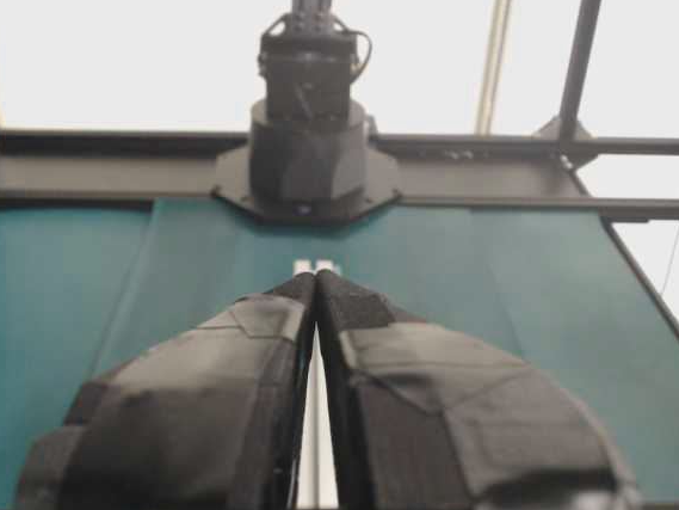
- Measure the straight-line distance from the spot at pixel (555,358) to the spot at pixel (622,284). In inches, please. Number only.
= 6.3
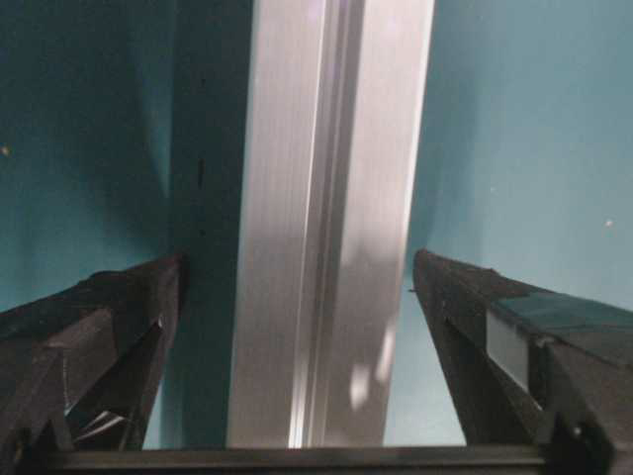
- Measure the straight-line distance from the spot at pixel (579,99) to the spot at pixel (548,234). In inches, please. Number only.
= 1.5
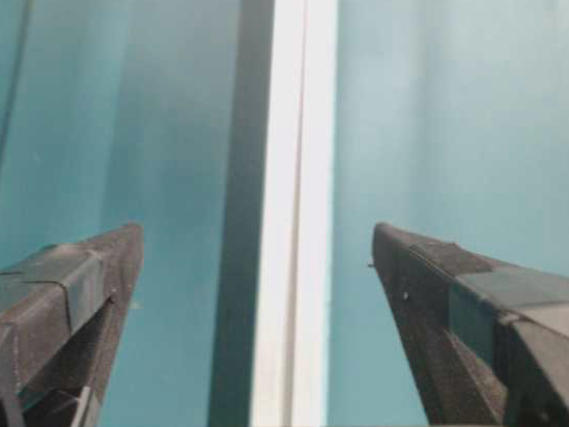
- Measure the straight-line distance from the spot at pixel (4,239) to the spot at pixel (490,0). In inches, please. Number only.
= 13.4
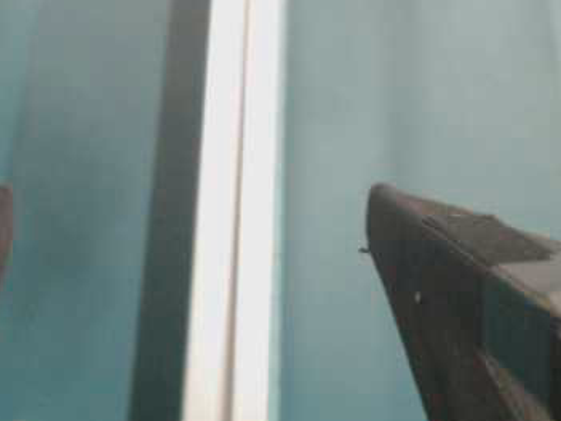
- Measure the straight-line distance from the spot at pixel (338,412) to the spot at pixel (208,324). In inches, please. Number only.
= 2.8
